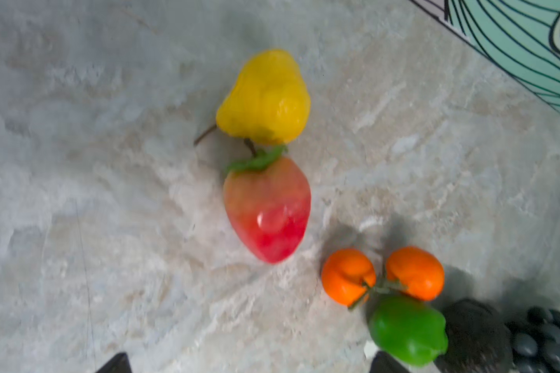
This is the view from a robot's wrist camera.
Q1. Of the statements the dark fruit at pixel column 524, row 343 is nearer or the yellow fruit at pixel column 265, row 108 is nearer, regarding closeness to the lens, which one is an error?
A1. the dark fruit is nearer

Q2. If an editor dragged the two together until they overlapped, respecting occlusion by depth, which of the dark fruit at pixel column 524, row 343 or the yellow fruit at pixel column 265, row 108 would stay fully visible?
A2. the yellow fruit

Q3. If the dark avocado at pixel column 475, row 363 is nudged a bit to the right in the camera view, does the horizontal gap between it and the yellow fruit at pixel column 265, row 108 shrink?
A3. no

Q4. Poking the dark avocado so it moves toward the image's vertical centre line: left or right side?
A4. right

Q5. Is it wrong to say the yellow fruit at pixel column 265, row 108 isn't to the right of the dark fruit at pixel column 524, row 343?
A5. no

